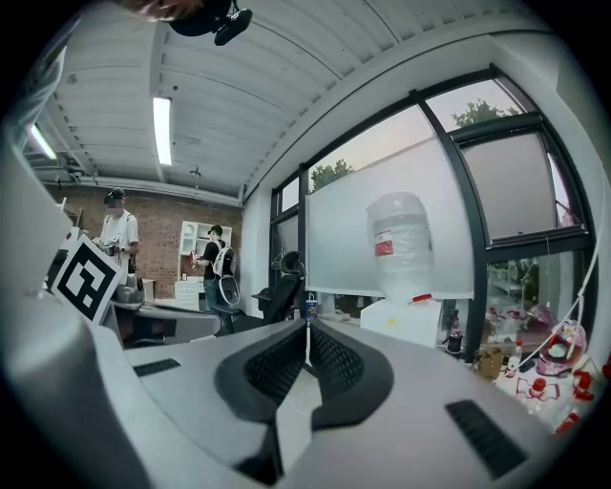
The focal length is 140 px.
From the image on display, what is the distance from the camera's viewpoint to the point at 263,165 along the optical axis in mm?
2297

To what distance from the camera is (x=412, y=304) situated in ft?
1.521

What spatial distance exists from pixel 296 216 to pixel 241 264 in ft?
5.875

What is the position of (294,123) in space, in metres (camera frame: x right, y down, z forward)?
(-0.191, -1.730, 1.637)

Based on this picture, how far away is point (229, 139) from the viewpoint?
173.0cm

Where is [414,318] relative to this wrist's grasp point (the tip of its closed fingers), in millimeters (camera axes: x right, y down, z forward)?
(367, 184, 289)

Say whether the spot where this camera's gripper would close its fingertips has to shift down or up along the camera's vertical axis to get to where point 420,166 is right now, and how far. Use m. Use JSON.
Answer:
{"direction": "up", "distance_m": 0.691}

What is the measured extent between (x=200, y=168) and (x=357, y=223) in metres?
2.918

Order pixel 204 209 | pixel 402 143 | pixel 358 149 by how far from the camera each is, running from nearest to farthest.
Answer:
pixel 402 143 < pixel 358 149 < pixel 204 209

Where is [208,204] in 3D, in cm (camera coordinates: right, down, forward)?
(-223.3, -97.4, 279.4)

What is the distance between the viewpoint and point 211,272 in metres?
2.061

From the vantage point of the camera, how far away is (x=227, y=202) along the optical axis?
2.919 m

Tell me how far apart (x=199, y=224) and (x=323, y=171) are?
2560 mm

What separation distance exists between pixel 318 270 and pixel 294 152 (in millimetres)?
1661

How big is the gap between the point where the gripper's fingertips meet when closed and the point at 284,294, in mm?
950

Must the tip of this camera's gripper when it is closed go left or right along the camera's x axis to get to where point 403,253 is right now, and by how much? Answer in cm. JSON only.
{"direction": "right", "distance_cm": 36.8}

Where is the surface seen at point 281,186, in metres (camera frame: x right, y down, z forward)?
(-0.511, -1.158, 2.569)

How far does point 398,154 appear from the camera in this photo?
1.010 meters

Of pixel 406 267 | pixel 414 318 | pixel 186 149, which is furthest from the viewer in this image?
pixel 186 149

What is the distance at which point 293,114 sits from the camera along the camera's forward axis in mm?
1488

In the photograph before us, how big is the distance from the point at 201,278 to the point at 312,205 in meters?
2.560

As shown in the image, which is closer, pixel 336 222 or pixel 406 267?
pixel 406 267

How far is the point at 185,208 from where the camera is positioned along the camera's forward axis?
2.459 meters

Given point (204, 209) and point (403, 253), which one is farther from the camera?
point (204, 209)

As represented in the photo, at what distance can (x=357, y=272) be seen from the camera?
50.83 inches

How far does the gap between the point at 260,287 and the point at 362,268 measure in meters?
1.794

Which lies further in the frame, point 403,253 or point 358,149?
point 358,149
